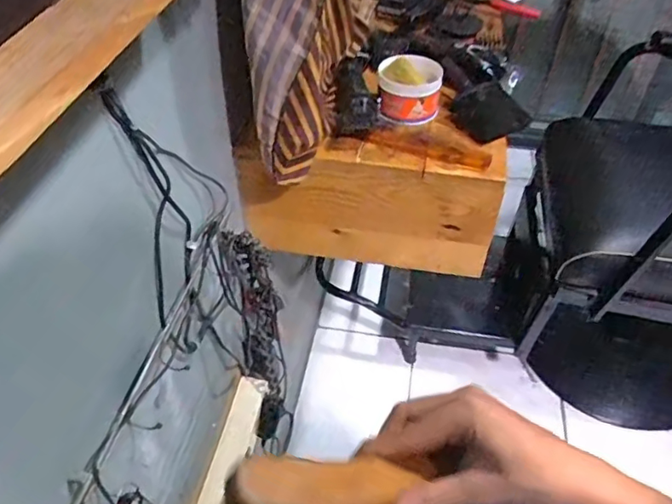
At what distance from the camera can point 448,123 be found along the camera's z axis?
0.728 meters

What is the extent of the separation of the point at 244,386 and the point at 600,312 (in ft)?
2.471

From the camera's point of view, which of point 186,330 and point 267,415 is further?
point 267,415

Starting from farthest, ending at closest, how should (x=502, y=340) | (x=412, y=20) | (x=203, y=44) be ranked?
1. (x=502, y=340)
2. (x=412, y=20)
3. (x=203, y=44)

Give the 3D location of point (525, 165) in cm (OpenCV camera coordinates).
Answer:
(69.4, -31.7, 202.3)

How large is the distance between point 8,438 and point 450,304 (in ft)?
3.952

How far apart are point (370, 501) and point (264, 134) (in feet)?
1.363

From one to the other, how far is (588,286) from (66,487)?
983 millimetres

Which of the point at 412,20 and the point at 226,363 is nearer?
the point at 226,363

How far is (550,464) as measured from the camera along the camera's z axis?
323 mm

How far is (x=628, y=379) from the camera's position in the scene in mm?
1468

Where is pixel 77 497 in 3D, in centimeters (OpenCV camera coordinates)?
(-21.2, 20.2, 45.1)

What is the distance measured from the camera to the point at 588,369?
4.770 ft

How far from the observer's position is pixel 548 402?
4.863ft

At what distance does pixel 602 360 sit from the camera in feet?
4.698

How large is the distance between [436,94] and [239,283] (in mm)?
375

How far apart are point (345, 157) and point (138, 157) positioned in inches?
11.38

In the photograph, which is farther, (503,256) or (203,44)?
(503,256)

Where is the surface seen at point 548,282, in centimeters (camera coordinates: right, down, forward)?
(53.8, 7.7, 139.7)

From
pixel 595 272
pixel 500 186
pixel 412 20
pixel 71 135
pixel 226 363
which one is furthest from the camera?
pixel 595 272

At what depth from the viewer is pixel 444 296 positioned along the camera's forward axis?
145.8cm

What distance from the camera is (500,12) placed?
3.270ft

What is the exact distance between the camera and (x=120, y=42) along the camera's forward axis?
0.807 feet
